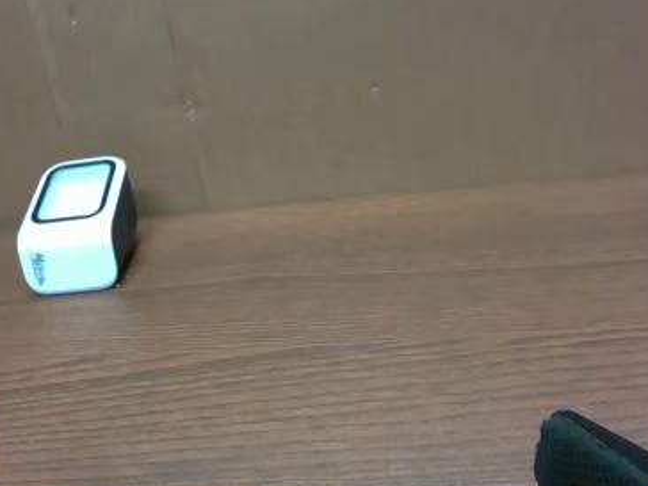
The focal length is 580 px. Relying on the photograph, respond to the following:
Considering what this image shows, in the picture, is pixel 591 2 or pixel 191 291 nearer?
pixel 191 291

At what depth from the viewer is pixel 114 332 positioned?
1.478 feet

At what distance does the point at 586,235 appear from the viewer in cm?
51.1

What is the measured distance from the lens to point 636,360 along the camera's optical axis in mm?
374

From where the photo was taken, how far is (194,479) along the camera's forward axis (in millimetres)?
317

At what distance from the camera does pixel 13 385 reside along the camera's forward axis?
1.319ft

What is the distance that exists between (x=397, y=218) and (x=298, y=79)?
0.171 meters

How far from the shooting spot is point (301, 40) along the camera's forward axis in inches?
22.03

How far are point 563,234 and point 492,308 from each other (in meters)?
0.132

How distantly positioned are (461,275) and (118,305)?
0.288 meters

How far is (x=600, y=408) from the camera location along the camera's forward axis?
341 millimetres

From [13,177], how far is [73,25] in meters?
0.198

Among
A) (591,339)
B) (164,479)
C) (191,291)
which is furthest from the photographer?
(191,291)

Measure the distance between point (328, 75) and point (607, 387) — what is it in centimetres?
36.9

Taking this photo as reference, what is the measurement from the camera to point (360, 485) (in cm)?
30.7

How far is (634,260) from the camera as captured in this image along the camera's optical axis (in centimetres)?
47.0

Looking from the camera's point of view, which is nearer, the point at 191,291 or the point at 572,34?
the point at 191,291

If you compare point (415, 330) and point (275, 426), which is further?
point (415, 330)

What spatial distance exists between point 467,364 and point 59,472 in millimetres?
258

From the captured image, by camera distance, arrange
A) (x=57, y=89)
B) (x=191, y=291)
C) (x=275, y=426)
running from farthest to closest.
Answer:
1. (x=57, y=89)
2. (x=191, y=291)
3. (x=275, y=426)

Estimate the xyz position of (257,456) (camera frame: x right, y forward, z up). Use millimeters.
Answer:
(-38, 328, -121)

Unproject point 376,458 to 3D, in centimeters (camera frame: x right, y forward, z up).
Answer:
(2.8, 32.1, -11.7)

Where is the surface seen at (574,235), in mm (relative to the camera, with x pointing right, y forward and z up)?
(210, 513, 7)
